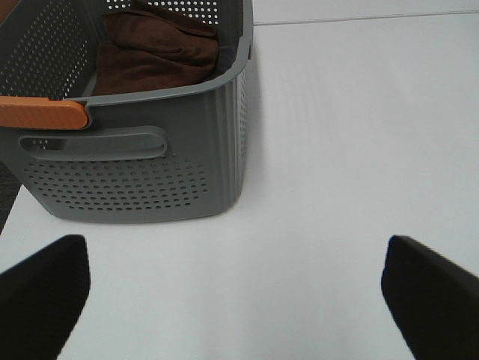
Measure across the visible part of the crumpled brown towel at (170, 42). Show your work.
Real span ≈ 16.9 cm
Endpoints: (98, 49), (217, 38)
Apparent span = √((217 - 98)² + (49 - 38)²) = 120 px
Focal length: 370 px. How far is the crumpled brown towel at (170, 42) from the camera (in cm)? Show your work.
Distance from the camera = focal length × real span / apparent span = 370 × 16.9 / 120 = 52.1 cm
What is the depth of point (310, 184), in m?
0.406
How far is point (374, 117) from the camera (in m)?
0.465
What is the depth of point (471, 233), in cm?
36.0
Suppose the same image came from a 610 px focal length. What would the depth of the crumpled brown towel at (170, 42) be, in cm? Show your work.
Distance from the camera = focal length × real span / apparent span = 610 × 16.9 / 120 = 85.9 cm
